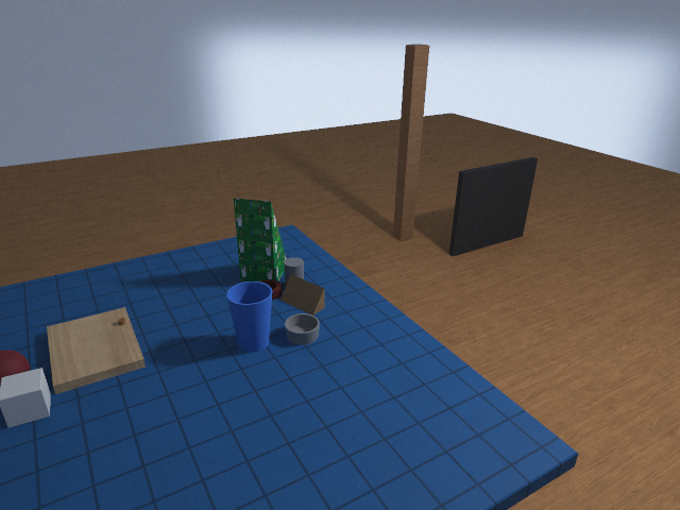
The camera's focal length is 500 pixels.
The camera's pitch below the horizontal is 27°.
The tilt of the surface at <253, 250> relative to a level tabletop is 90°.
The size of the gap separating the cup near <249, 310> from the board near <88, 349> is 0.151 metres.
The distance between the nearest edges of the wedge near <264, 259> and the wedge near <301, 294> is 0.048 metres.
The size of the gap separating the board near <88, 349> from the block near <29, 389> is 0.006 metres.
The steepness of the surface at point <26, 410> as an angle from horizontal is 90°.
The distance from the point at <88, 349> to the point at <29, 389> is 0.142 metres.
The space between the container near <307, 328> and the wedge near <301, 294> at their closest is 0.037 metres.
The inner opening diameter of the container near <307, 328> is 0.056 metres.
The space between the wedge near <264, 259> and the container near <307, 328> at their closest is 0.158 metres.
